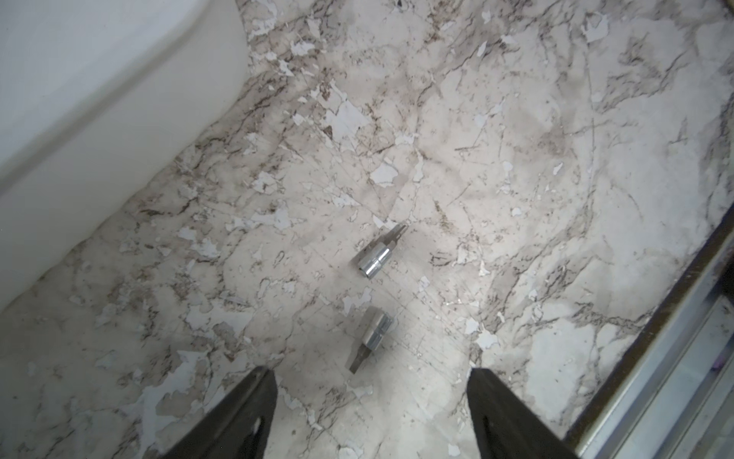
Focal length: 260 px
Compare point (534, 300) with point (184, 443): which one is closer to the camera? point (184, 443)
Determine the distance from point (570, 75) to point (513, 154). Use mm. 70
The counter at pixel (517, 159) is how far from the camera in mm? 162
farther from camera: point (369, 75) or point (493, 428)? point (369, 75)
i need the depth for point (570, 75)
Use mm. 173
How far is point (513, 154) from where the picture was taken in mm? 162
